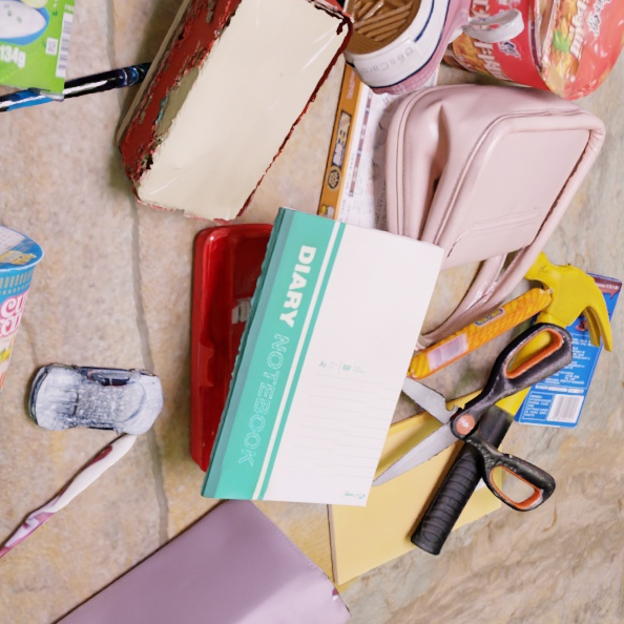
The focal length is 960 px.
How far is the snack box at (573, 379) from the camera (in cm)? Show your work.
Edges: (618, 279), (543, 425)
True size ≈ 16.3 cm
Size in pixels = √((618 - 543)² + (425 - 279)²) = 164 px
Distance = focal length · true size / size in pixels = 960 · 16.3 / 164 = 95.4 cm
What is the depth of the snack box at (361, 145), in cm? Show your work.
Edges: (352, 67), (327, 218)
True size ≈ 12.1 cm
Size in pixels = √((352 - 327)² + (218 - 67)²) = 153 px
Distance = focal length · true size / size in pixels = 960 · 12.1 / 153 = 75.9 cm
